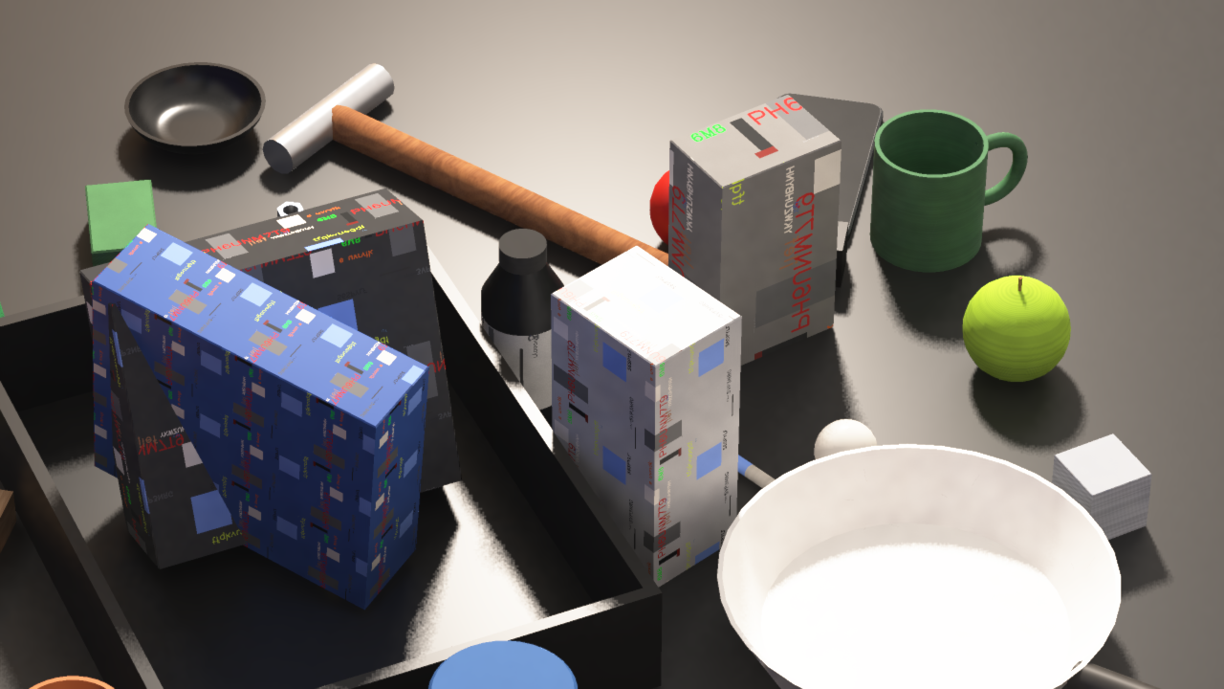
* **max dimension of the box at (650, 405):** 0.19 m
* **estimated depth of the bowl:** 2.98 m
* **width of the box at (650, 405) in scene:** 0.12 m
